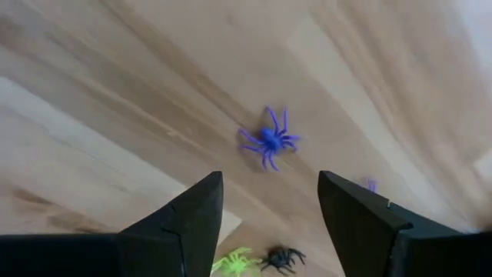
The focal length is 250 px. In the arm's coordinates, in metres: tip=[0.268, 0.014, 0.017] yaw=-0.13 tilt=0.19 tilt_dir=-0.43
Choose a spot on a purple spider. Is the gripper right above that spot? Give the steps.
Purple spider: pixel (269, 140)
Where the gripper would land: (259, 149)
Gap right in the picture ≈ 0.005 m
Gap up in the picture ≈ 0.006 m
Picture right, in the arm's axes = (cos(yaw), sin(yaw)) = (cos(-0.13), sin(-0.13)) = (0.992, -0.130)
Picture up, in the arm's axes = (-sin(yaw), cos(yaw)) = (0.130, 0.992)
Move = gap right * picture right + gap up * picture up = 0.005 * (0.992, -0.130) + 0.006 * (0.130, 0.992) = (0.006, 0.005) m
New position = tip + move = (0.268, 0.014) + (0.006, 0.005) = (0.274, 0.019) m
Distance to move = sqrt(0.006^2 + 0.005^2) = 0.008 m
Lined up (within 0.02 m)? 0.008 < 0.02, so yes
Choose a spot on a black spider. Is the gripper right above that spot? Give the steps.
Black spider: pixel (282, 258)
Where the gripper would land: (259, 149)
Gap right in the picture ≈ 0.018 m
Gap up in the picture ≈ -0.086 m
Picture right, in the arm's axes = (cos(yaw), sin(yaw)) = (cos(-0.13), sin(-0.13)) = (0.992, -0.130)
Picture up, in the arm's axes = (-sin(yaw), cos(yaw)) = (0.130, 0.992)
Move = gap right * picture right + gap up * picture up = 0.018 * (0.992, -0.130) + (-0.086) * (0.130, 0.992) = (0.007, -0.088) m
New position = tip + move = (0.268, 0.014) + (0.007, -0.088) = (0.275, -0.074) m
Distance to move = sqrt(0.007^2 + (-0.088)^2) = 0.088 m
Lined up (within 0.02 m)? 0.088 >= 0.02, so no
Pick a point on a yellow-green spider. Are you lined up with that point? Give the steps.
Yellow-green spider: pixel (234, 264)
Where the gripper would land: (259, 149)
Gap right in the picture ≈ -0.015 m
Gap up in the picture ≈ -0.085 m
Picture right, in the arm's axes = (cos(yaw), sin(yaw)) = (cos(-0.13), sin(-0.13)) = (0.992, -0.130)
Picture up, in the arm's axes = (-sin(yaw), cos(yaw)) = (0.130, 0.992)
Move = gap right * picture right + gap up * picture up = -0.015 * (0.992, -0.130) + (-0.085) * (0.130, 0.992) = (-0.026, -0.082) m
New position = tip + move = (0.268, 0.014) + (-0.026, -0.082) = (0.242, -0.068) m
Distance to move = sqrt((-0.026)^2 + (-0.082)^2) = 0.086 m
Lined up (within 0.02 m)? 0.086 >= 0.02, so no
